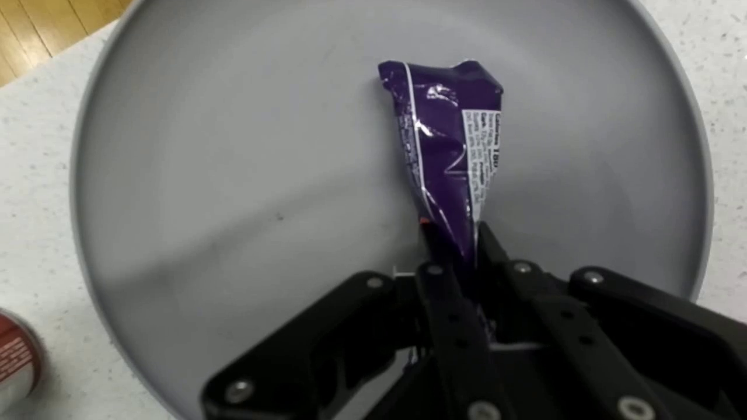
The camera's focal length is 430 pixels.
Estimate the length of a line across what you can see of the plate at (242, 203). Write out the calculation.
True size ~ 25.4 cm
Opposite edges: (76, 233), (686, 82)
Size in pixels = sqrt((686 - 76)**2 + (233 - 82)**2) = 628 px
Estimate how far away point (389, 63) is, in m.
0.152
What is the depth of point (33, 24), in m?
1.049
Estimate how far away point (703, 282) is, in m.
0.187
